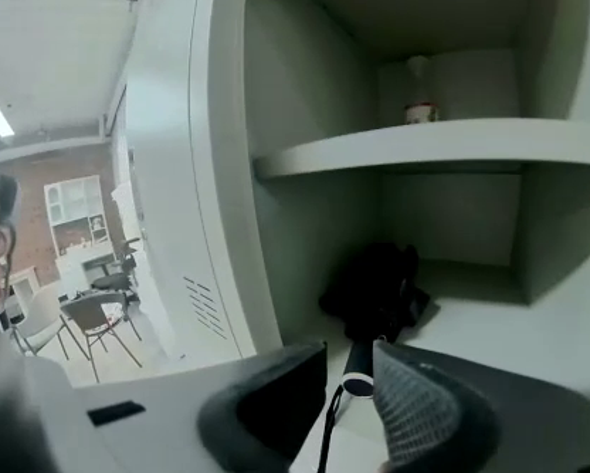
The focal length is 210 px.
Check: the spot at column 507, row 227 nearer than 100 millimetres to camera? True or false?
false
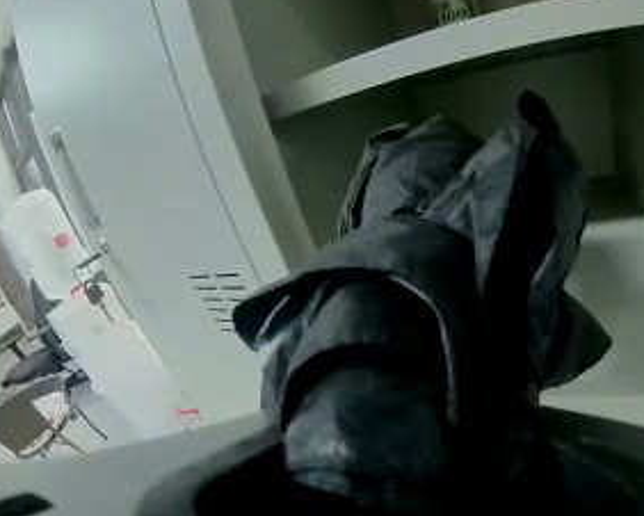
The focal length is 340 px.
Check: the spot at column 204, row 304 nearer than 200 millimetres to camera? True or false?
false
